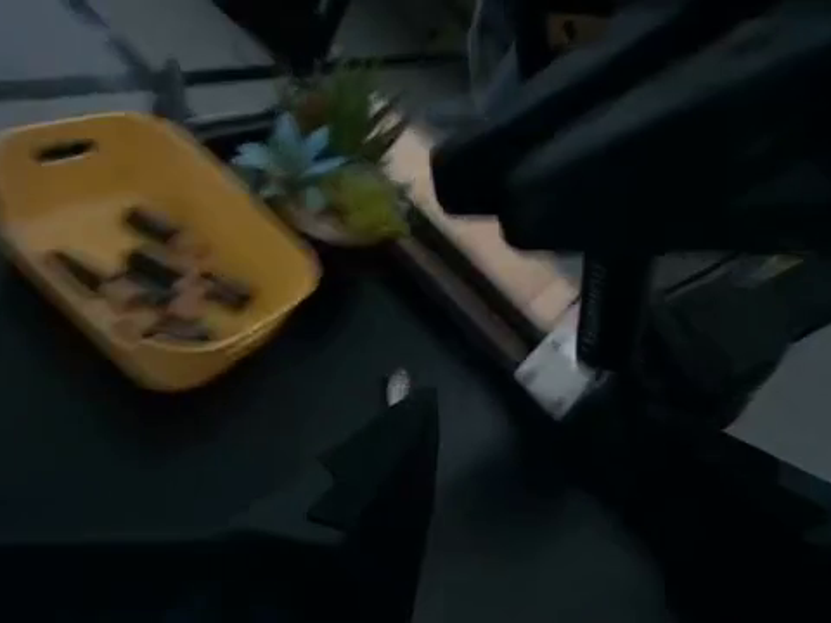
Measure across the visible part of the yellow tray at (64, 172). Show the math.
Physical size: about 11.7 cm
Edges: (61, 307), (211, 154)
Size in pixels = sqrt((211 - 61)^2 + (307 - 154)^2) = 214 px
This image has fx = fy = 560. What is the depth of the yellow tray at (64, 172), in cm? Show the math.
Depth = focal length * physical size / size in pixels = 560 * 11.7 / 214 = 30.6 cm
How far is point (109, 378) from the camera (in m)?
0.287
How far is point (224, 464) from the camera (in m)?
0.292
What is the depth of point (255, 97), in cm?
188.6
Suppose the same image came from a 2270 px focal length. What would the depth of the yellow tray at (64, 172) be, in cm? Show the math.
Depth = focal length * physical size / size in pixels = 2270 * 11.7 / 214 = 124.1 cm
